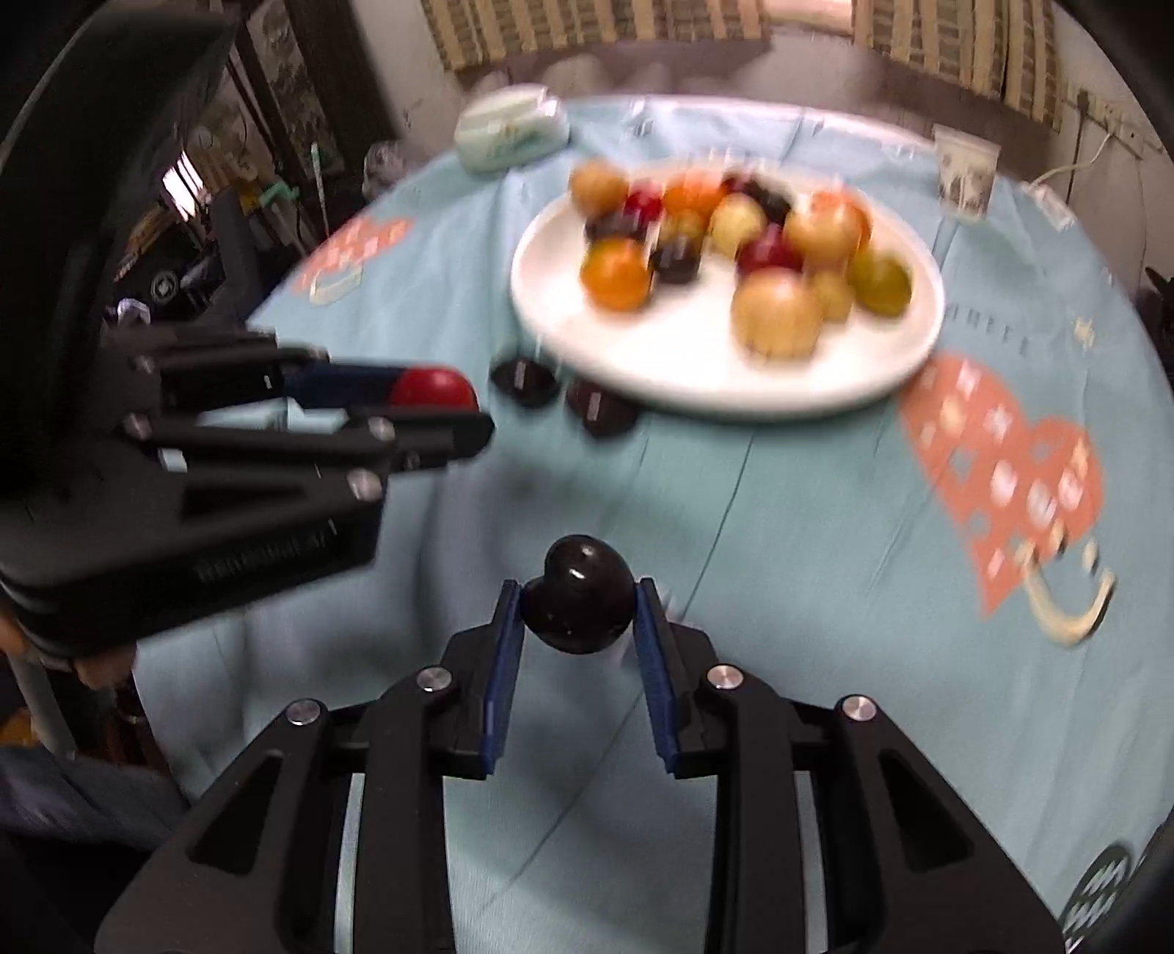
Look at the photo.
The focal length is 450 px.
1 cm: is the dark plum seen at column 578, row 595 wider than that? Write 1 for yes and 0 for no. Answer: 1
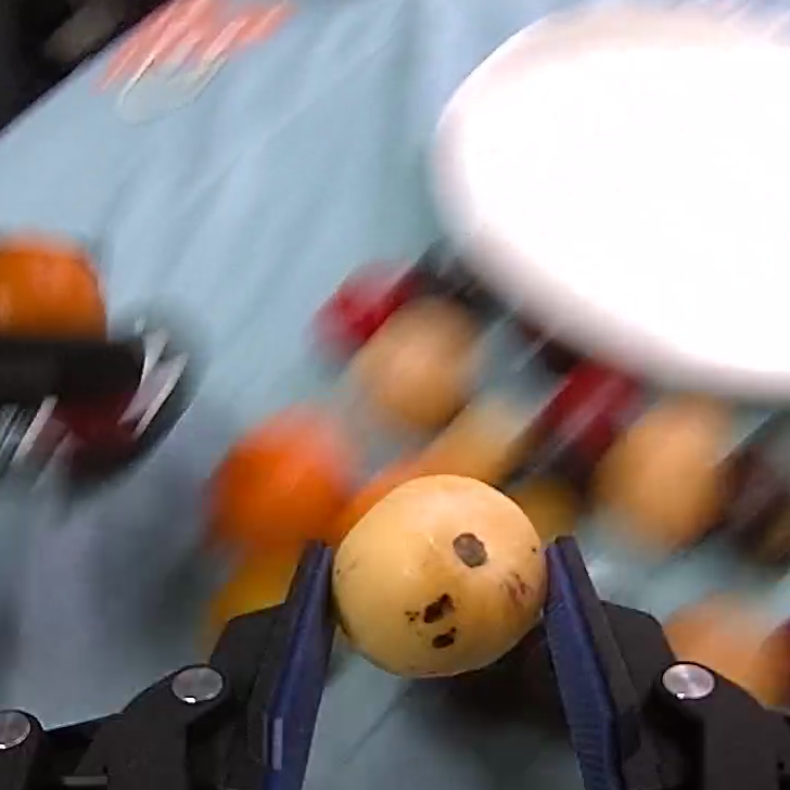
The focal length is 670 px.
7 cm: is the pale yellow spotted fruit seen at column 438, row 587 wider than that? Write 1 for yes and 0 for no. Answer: 0
